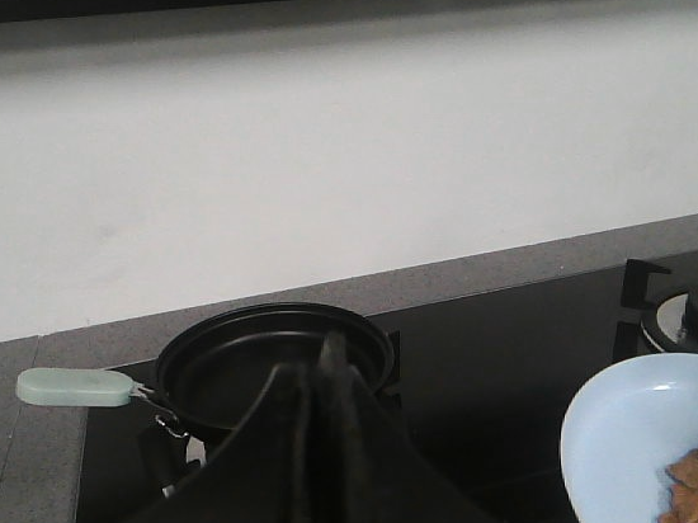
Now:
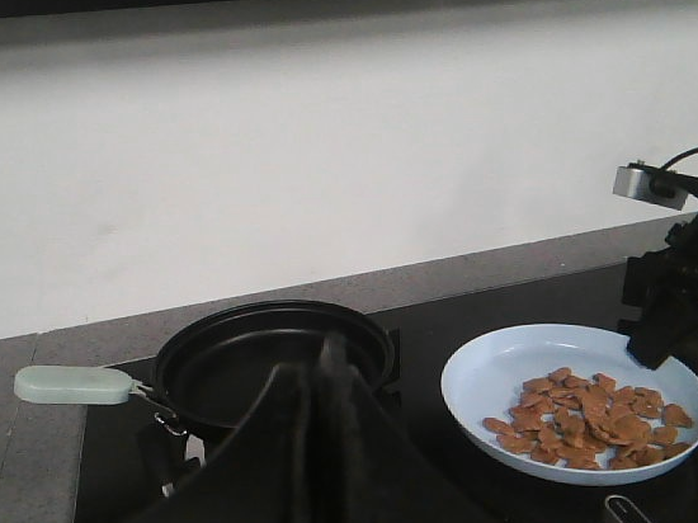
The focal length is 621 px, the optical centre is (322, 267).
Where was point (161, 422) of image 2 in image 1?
[162, 424]
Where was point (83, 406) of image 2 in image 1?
[83, 409]
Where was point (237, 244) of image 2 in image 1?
[238, 246]
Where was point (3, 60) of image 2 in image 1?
[4, 63]
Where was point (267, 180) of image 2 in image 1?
[267, 183]
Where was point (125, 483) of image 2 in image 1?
[126, 484]
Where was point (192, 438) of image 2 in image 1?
[192, 440]
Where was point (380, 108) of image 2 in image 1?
[380, 111]
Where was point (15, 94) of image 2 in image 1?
[17, 98]
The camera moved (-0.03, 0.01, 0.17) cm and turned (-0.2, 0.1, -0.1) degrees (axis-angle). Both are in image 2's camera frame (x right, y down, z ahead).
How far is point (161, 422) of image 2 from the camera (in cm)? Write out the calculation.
Same point in image 1: (162, 424)
Lens distortion: small
Without the rotation = (162, 424) rotated by (0.2, -0.1, 0.1) degrees = (161, 421)
Shift in y = 421 - 422 = -1 px, too small to triangulate
Depth by eye: about 40.6 cm
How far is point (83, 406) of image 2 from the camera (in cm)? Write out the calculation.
Same point in image 1: (83, 409)
Lens distortion: small
Without the rotation = (83, 409) rotated by (0.2, -0.1, 0.1) degrees = (82, 406)
Shift in x = 82 - 83 = -1 px, too small to triangulate
Depth by eye: about 54.5 cm
